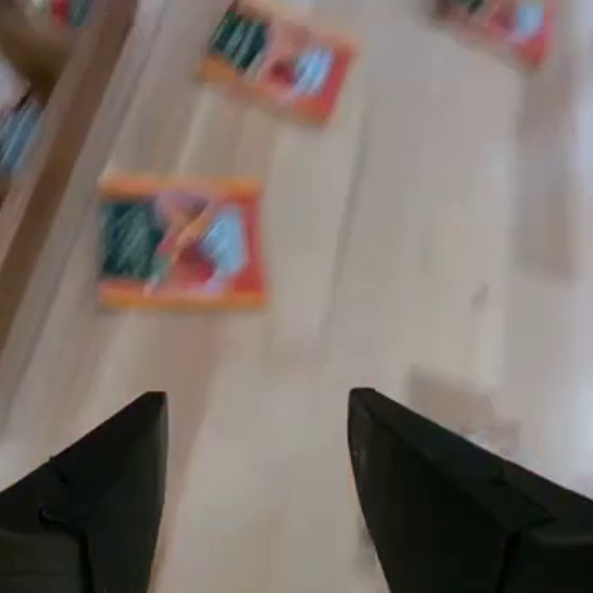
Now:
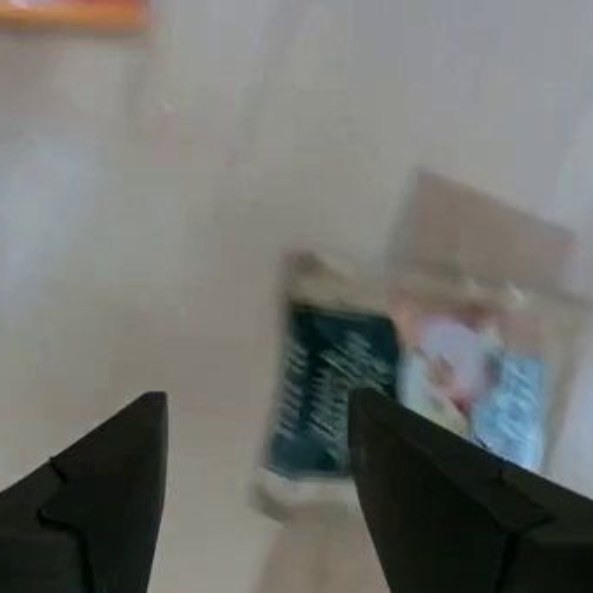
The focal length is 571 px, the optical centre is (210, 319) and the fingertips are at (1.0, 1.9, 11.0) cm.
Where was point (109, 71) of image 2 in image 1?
[250, 331]
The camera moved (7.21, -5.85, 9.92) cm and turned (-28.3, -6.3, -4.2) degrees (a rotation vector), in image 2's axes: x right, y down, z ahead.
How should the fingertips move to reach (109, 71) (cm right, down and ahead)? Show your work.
Match in image 1: (250, 331)
Lens distortion: small
With the camera's turn undone = (250, 331) rotated by (28.3, 6.3, 4.2) degrees = (334, 31)
Disparity in x = 334 - 109 = 225 px
Pixels from centre = 334 - 210 = 124 px
Depth = (focal length * move right - pixels from centre * move ahead) / disparity = (571 * 7.21 - 124 * 9.92) / 225 = (4116.91 - 1230.08) / 225 = 2886.83 / 225 = 12.8 cm
Right of the camera = (x - centre x) * depth / focal length = (109 - 210) * 12.8 / 571 = -2.3 cm
Down from the camera = (y - centre y) * depth / focal length = (71 - 319) * 12.8 / 571 = -5.6 cm
Offset = (right, down, depth) - fingertips = (-2.3, -5.6, 12.8) - (1.0, 1.9, 11.0) = (-3.3, -7.5, 1.8) cm
Between the fingers? no
